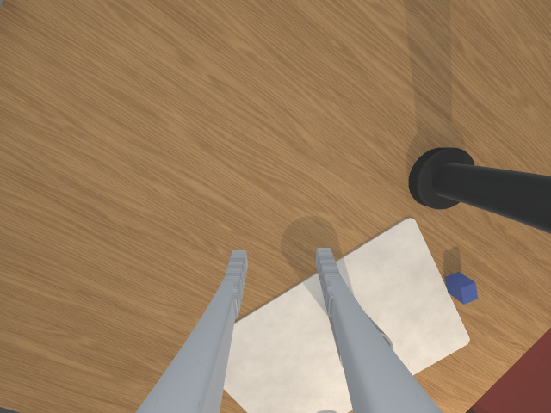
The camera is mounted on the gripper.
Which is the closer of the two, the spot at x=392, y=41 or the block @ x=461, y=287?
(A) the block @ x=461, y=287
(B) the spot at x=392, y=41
(B) the spot at x=392, y=41
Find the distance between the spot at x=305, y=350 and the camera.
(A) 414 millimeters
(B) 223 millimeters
(A) 414 millimeters
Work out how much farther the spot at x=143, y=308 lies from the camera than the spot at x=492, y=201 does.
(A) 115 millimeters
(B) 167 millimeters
(A) 115 millimeters
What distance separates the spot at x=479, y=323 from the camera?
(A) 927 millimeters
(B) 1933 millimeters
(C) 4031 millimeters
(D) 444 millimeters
(D) 444 millimeters
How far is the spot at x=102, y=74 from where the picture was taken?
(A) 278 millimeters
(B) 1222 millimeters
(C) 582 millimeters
(A) 278 millimeters
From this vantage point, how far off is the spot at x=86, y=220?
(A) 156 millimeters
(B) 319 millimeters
(B) 319 millimeters
